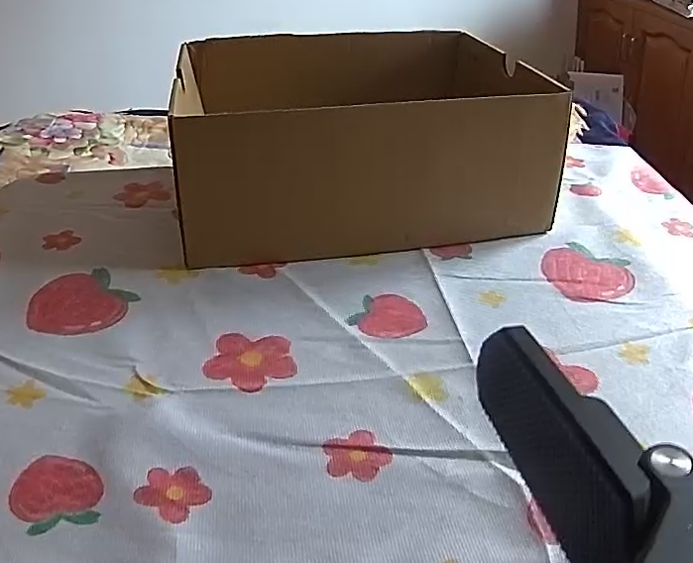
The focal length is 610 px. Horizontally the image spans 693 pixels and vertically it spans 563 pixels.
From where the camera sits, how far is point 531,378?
9.9cm

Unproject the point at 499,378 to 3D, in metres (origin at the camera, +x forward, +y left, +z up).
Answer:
(0.111, -0.029, -0.019)

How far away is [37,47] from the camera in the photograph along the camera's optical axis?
1.899 m

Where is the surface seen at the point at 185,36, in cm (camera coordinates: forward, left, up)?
(198.9, 56.2, 86.9)

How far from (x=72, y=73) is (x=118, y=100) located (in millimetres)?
203

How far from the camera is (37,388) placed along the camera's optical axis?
33.0 cm

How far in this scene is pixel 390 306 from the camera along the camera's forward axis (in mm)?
420

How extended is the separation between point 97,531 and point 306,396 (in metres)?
0.140

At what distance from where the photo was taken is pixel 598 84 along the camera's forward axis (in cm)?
203.4

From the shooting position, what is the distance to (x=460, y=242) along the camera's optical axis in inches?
19.27

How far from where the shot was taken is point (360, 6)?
2.035 meters

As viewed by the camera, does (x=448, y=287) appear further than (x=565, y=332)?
Yes

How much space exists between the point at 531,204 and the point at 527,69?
0.390ft

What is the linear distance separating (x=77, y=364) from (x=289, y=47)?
39.3 cm

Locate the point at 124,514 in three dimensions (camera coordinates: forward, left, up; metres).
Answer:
(0.267, 0.100, -0.117)

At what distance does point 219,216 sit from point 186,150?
57 millimetres

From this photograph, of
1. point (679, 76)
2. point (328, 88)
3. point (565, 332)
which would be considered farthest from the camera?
point (679, 76)

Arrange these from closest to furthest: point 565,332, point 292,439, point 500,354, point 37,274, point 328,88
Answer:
point 500,354 → point 292,439 → point 565,332 → point 37,274 → point 328,88

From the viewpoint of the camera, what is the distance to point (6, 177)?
3.272 feet

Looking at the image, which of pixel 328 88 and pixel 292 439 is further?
pixel 328 88

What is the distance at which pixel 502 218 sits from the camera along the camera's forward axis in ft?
1.592

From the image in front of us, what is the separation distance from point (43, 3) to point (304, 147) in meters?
1.958
